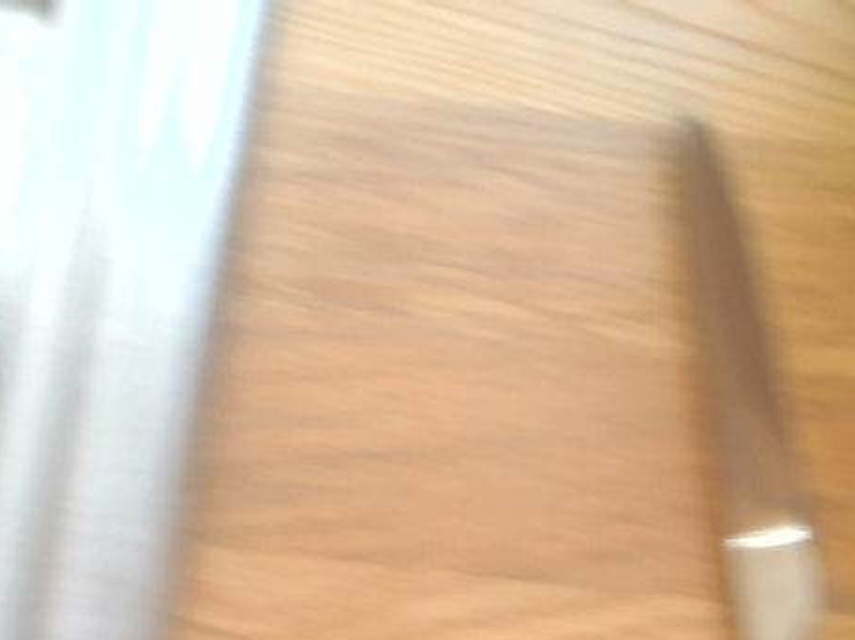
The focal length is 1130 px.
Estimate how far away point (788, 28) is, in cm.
23.8
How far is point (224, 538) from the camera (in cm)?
22.7
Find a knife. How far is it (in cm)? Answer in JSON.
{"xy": [771, 558], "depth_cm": 22.7}
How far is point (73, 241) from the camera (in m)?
0.232
